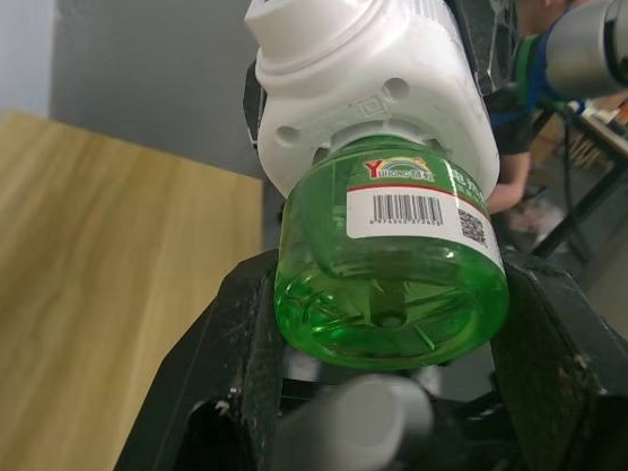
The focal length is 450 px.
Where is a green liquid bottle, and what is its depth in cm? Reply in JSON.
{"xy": [390, 275], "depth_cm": 6.7}
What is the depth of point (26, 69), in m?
0.48
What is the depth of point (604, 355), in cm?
6.1
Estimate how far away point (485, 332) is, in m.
0.08
